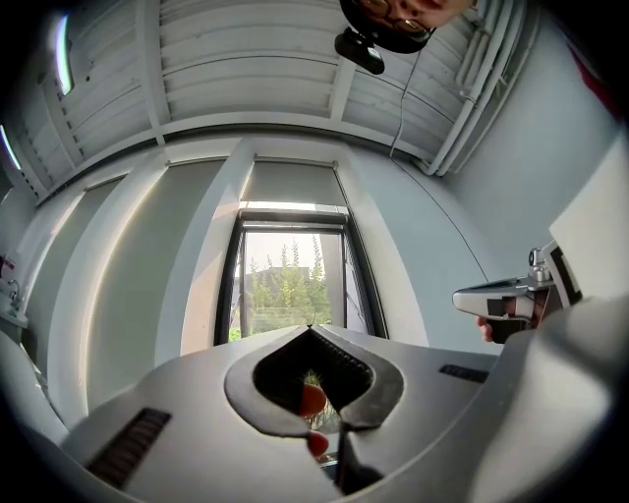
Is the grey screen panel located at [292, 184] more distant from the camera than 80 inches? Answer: nope
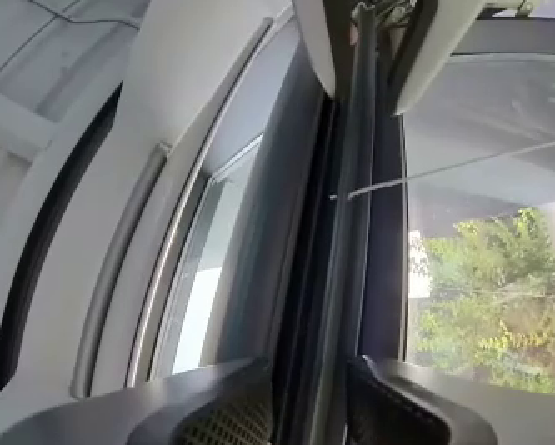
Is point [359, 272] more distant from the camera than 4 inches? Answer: yep
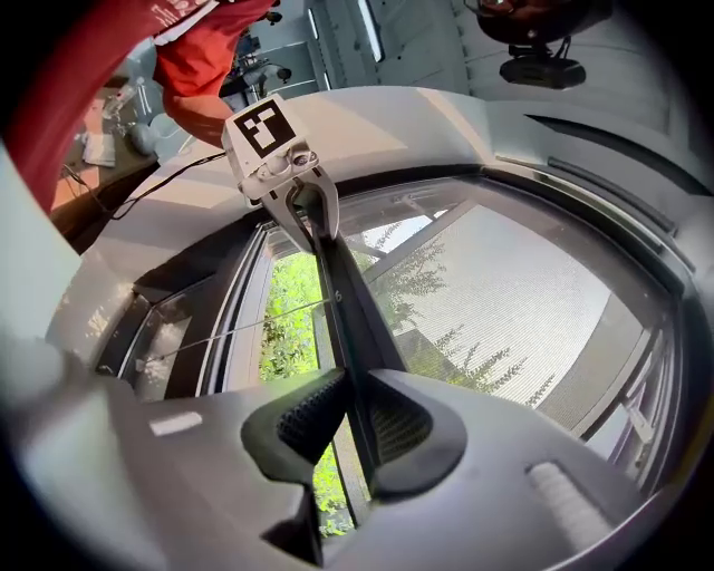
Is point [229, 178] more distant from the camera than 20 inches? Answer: nope
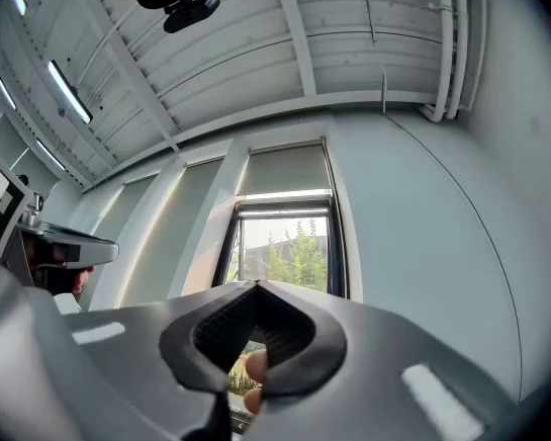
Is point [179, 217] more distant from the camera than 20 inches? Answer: yep
